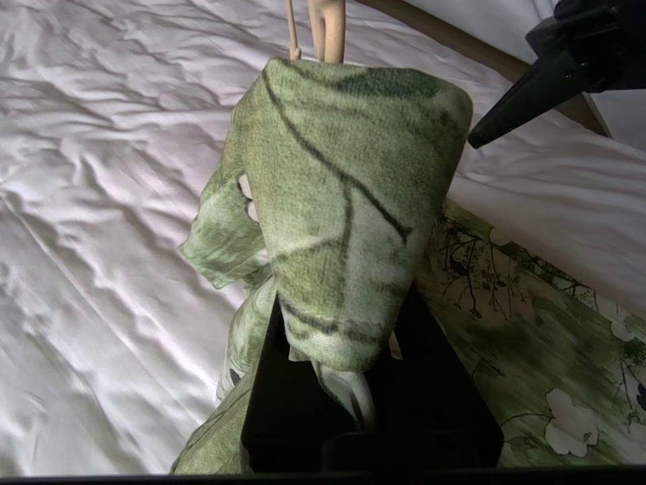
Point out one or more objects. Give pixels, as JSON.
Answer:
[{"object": "shirt", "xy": [337, 195]}, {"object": "hanger", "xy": [327, 30]}]

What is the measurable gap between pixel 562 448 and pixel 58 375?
384 mm

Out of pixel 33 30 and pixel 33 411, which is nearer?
pixel 33 411

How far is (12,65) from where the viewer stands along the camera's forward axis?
0.531 metres

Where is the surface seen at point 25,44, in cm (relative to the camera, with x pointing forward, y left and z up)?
(55.5, 39.3, 26.3)

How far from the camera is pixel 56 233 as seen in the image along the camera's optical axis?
1.303 ft

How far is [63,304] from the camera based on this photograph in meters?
0.356

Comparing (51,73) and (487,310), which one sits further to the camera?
(51,73)

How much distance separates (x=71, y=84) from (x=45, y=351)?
34.9 cm

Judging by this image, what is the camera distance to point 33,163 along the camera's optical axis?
443 millimetres

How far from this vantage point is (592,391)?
0.350 m

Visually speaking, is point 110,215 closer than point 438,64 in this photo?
Yes

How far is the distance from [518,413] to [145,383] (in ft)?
0.939

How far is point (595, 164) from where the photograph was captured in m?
0.504

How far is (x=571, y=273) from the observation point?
1.369ft

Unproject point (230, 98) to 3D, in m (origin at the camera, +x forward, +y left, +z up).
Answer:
(0.523, 0.112, 0.173)

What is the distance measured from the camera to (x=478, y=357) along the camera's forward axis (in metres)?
0.358

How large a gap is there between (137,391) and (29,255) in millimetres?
170
